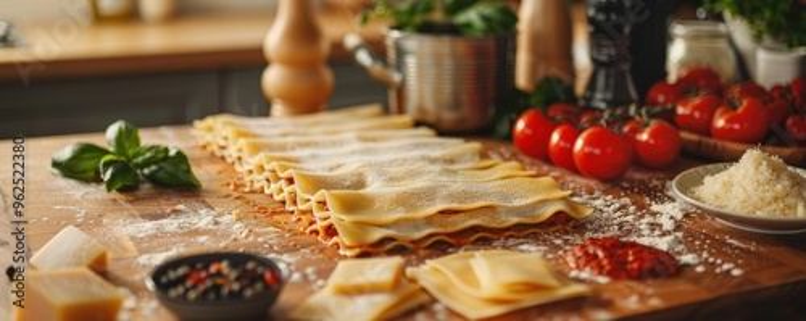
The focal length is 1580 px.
what's the real distance the metal container located at (442, 76) to the jar lid located at (698, 28)
[A] 0.18 metres
[B] 0.31 metres
[B] 0.31 metres
what's the real distance the glass jar located at (700, 49) to the cheese block located at (71, 252)
[A] 1.28 metres
[B] 0.78 metres
[B] 0.78 metres
Determine whether the jar lid located at (698, 28) or the cheese block located at (71, 252) is closer to the camera.
[A] the cheese block
[B] the jar lid
[A] the cheese block
The glass jar located at (700, 49): how wide?
[A] 0.02 metres
[B] 0.04 metres
[C] 0.01 metres
[D] 0.07 metres
[D] 0.07 metres
Length of the jar lid located at (698, 28)?
[A] 0.03 metres
[B] 0.06 metres
[C] 0.11 metres
[B] 0.06 metres
What size is the metal container located at (442, 76) along its longest edge?
[A] 0.31 metres
[B] 0.18 metres
[B] 0.18 metres
What is the depth value of the glass jar located at (700, 49)?
[A] 1.71 metres
[B] 0.85 metres
[C] 1.21 metres
[A] 1.71 metres
